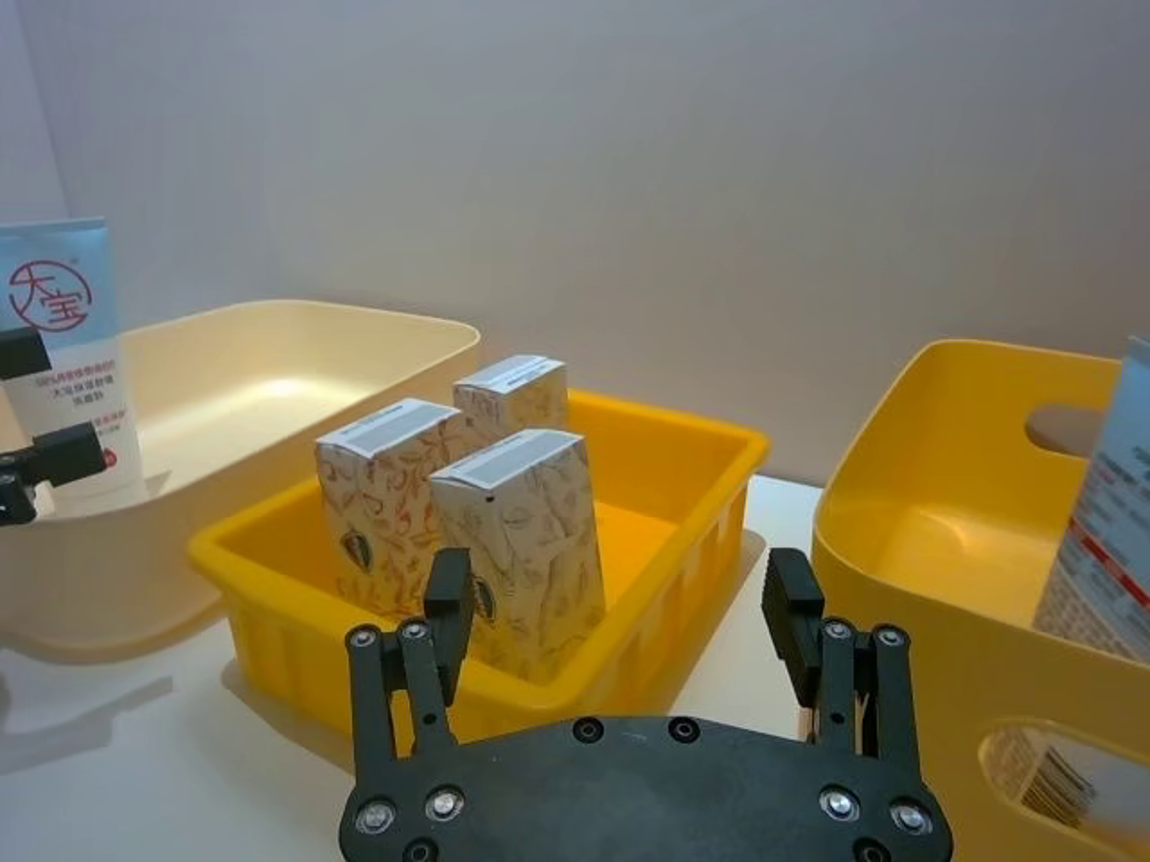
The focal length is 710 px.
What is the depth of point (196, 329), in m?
0.578
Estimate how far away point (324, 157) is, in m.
0.585
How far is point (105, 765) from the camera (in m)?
0.272
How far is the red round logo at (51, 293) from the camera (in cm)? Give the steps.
Physical size ≈ 3.8 cm
Edge pixels: (51, 261), (51, 331)
Apparent size = 331 − 261 = 70 px
Distance = focal length × physical size / apparent size = 710 × 3.8 / 70 = 38.5 cm
